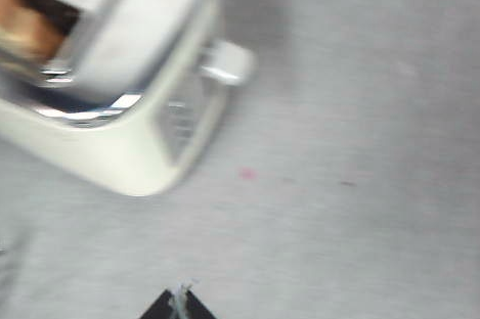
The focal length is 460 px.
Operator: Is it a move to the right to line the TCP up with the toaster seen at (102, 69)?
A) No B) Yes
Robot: A
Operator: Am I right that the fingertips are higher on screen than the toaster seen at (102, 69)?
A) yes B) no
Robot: B
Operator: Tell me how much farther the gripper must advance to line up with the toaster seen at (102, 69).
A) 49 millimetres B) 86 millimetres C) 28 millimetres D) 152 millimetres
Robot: D
